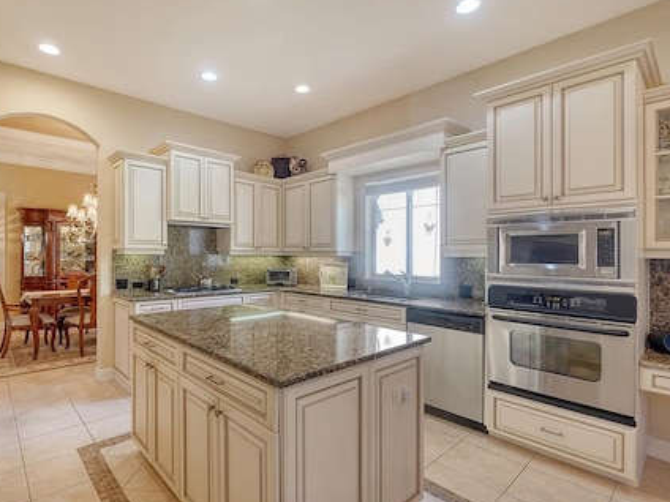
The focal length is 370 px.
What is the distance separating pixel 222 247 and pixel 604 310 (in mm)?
3824

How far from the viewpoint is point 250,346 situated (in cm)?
166

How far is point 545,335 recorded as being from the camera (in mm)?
2591

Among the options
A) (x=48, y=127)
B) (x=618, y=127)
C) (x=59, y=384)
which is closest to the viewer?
(x=618, y=127)

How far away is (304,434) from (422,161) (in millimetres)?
3198

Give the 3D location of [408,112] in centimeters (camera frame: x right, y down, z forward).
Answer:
(75, -148, 418)

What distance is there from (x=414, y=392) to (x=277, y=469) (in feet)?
2.78

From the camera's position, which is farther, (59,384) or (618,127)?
(59,384)

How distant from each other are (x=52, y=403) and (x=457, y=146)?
4233 millimetres

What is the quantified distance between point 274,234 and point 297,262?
0.58 m

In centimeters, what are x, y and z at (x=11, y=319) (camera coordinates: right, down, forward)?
(-415, 88, 433)

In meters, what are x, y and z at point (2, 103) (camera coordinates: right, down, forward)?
(-3.05, -1.35, 3.11)

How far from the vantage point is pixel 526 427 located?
265cm

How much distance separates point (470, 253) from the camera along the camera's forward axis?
10.8 feet

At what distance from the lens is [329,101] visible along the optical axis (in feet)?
14.3

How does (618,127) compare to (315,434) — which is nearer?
(315,434)

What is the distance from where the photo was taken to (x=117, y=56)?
310cm

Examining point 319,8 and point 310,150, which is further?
point 310,150

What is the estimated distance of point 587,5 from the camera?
2.85 meters

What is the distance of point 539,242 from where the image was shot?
266cm

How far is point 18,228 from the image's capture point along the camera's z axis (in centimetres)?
584

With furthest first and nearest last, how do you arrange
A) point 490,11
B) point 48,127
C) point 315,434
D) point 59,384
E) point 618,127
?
1. point 48,127
2. point 59,384
3. point 490,11
4. point 618,127
5. point 315,434

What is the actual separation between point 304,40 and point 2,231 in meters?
6.08
